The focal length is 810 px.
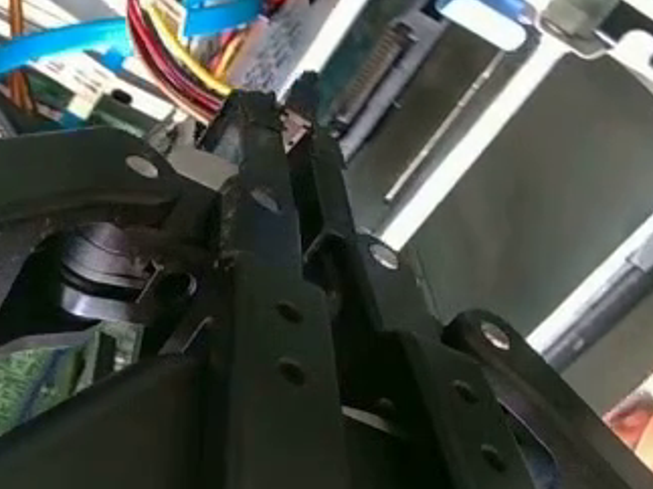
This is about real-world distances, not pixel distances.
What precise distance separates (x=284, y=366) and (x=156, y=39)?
0.101 m

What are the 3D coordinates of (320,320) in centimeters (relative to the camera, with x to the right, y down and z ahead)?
(-0.1, 0.9, 9.4)

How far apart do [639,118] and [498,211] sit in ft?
0.197

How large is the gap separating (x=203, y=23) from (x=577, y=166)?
115 mm

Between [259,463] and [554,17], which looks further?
[554,17]

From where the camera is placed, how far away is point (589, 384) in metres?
0.197

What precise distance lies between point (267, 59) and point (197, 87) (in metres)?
0.046

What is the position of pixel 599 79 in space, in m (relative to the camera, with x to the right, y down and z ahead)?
(0.079, -0.049, 0.245)

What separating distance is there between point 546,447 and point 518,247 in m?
0.150

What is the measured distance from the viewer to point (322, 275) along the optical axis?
0.128 meters

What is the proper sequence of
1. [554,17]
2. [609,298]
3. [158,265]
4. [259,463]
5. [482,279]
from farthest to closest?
[482,279]
[609,298]
[554,17]
[158,265]
[259,463]

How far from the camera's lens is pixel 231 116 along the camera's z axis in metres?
0.143

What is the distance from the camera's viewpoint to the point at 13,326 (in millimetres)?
100

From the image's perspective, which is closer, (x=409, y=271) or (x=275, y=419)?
(x=275, y=419)

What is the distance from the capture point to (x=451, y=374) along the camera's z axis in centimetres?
9.9

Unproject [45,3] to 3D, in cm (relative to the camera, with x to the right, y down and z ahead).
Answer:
(-11.0, -9.5, 30.0)

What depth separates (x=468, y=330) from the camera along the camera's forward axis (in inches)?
4.75

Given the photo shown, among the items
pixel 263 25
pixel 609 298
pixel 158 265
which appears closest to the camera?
pixel 158 265

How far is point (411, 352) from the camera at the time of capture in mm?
101

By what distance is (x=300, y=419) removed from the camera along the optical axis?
7.7cm

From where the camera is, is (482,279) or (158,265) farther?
(482,279)

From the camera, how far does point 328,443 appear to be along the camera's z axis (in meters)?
0.076

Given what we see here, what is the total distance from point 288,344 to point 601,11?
0.384 ft
